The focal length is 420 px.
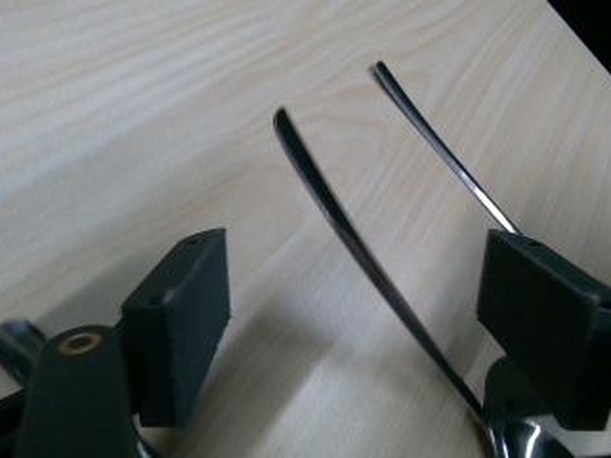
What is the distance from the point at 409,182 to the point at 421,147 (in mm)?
24

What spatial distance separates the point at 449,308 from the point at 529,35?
246mm

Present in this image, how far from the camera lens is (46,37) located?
0.439 ft

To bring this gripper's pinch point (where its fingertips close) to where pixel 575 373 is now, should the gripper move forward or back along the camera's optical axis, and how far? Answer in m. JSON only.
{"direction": "back", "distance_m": 0.043}

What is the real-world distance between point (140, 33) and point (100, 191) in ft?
0.213

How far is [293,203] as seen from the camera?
152 mm

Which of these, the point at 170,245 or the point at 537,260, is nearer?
the point at 537,260

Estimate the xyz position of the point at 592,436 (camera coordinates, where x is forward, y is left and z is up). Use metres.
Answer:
(0.175, -0.125, -0.090)

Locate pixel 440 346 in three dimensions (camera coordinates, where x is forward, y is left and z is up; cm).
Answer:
(15.8, -5.2, -4.5)

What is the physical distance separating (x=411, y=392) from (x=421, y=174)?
0.095m

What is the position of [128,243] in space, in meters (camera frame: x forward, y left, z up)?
(0.122, 0.051, -0.004)

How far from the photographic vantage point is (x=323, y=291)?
0.474ft

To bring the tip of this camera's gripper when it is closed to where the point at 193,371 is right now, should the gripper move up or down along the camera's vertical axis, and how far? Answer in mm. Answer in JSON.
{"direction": "down", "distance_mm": 18}

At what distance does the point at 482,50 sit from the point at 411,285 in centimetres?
18.0

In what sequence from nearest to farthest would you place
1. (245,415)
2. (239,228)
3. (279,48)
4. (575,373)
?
1. (575,373)
2. (245,415)
3. (239,228)
4. (279,48)

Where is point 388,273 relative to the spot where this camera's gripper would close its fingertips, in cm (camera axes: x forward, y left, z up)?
(4.7, -1.9, -1.0)

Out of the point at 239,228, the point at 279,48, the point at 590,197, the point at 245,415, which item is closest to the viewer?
the point at 245,415

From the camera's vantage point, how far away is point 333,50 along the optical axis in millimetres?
194

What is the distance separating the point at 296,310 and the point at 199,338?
6.3cm

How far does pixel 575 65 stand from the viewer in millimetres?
318

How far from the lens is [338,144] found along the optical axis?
173 mm

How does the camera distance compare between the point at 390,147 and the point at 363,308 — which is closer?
the point at 363,308

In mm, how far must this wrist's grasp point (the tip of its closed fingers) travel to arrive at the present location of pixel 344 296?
38

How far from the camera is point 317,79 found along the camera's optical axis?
182 mm

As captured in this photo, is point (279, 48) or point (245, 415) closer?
point (245, 415)

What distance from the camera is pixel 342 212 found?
0.160 m

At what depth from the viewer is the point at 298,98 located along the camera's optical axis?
17.3cm
